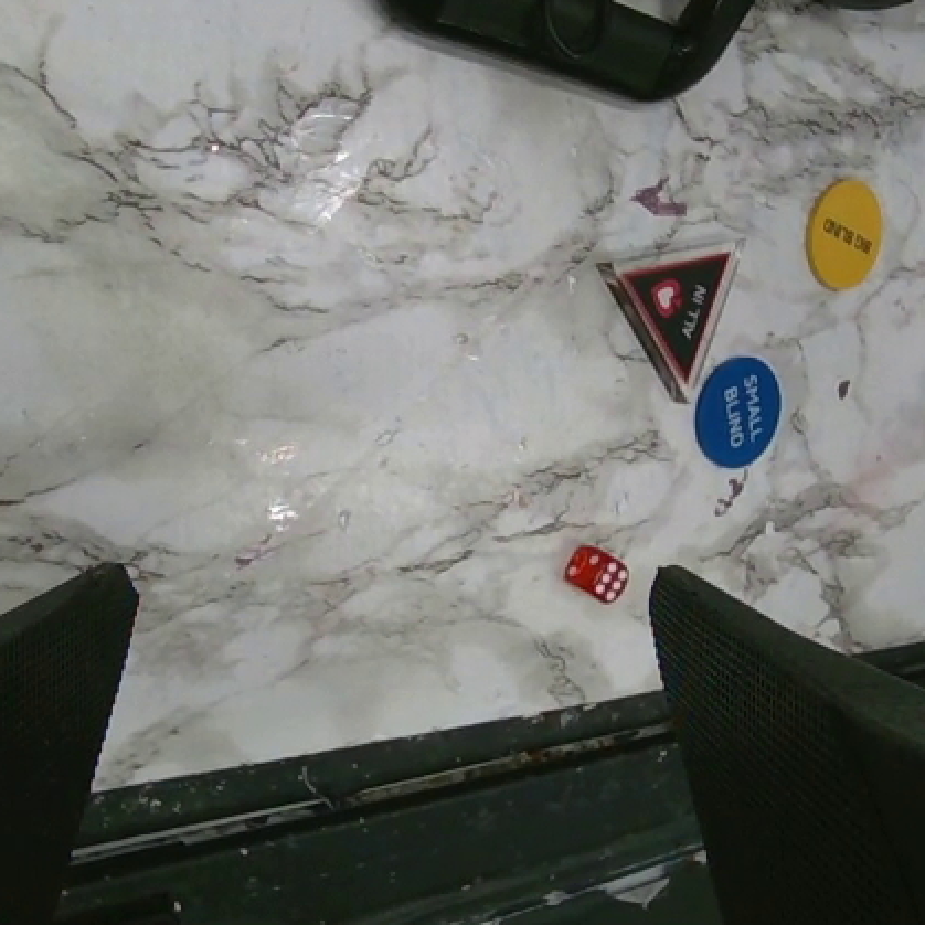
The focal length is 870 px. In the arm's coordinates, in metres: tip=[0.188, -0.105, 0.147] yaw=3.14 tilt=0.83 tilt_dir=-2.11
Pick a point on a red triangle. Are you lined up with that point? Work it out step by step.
Red triangle: pixel (674, 312)
Where the gripper would land if lowered straight down: (189, 463)
Error right in the image ≈ 0.190 m
Error up in the image ≈ 0.045 m
Image right, in the arm's axes = (cos(yaw), sin(yaw)) = (cos(3.14), sin(3.14)) = (-1.000, 0.002)
Image up, in the arm's axes = (-sin(yaw), cos(yaw)) = (-0.002, -1.000)
Move = error right × image right + error up × image up = 0.190 × (-1.000, 0.002) + 0.045 × (-0.002, -1.000) = (-0.190, -0.045) m
New position = tip + move = (0.188, -0.105) + (-0.190, -0.045) = (-0.002, -0.150) m
Distance to move = √((-0.190)² + (-0.045)²) = 0.195 m
Lined up (within 0.02 m)? 0.195 ≥ 0.02, so no
